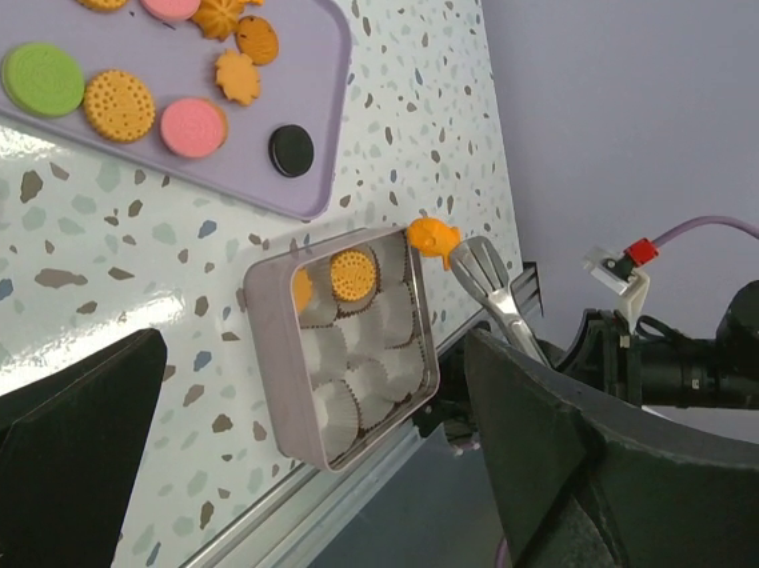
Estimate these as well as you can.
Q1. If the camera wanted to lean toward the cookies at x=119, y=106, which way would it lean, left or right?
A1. Left.

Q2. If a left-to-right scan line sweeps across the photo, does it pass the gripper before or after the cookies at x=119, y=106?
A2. After.

